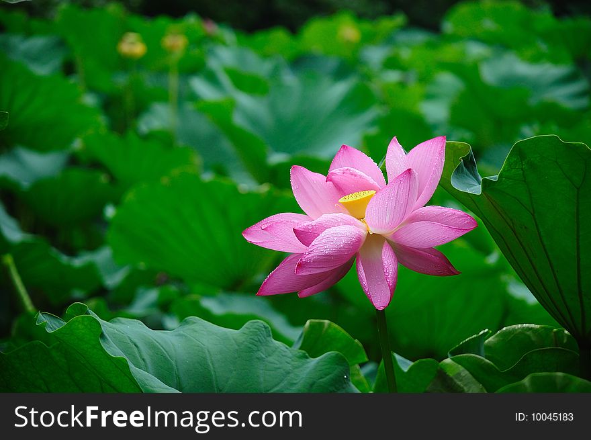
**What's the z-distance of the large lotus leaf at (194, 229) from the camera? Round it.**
I'd say 181 cm.

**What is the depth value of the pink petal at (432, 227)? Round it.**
Roughly 81 cm.

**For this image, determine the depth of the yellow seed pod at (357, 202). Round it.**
Estimated at 85 cm.

